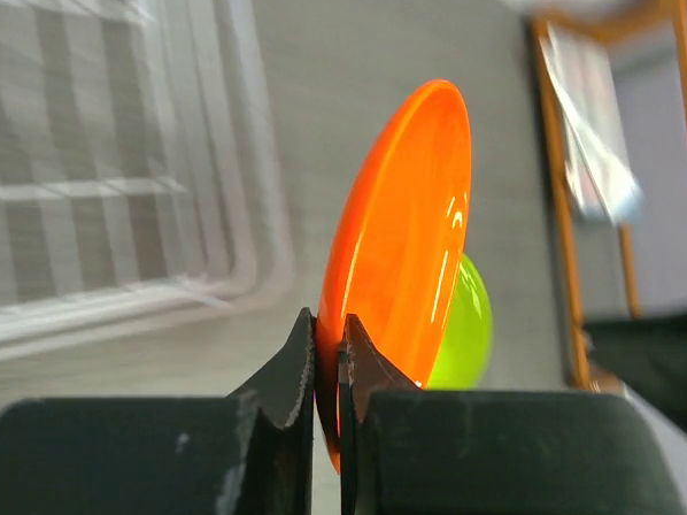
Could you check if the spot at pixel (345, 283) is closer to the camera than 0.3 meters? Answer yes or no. yes
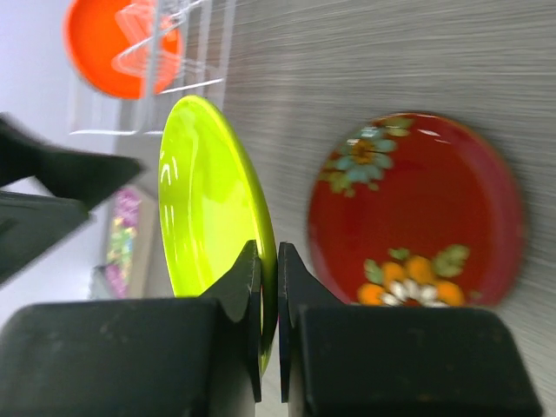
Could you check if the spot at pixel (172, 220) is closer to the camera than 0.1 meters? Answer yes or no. no
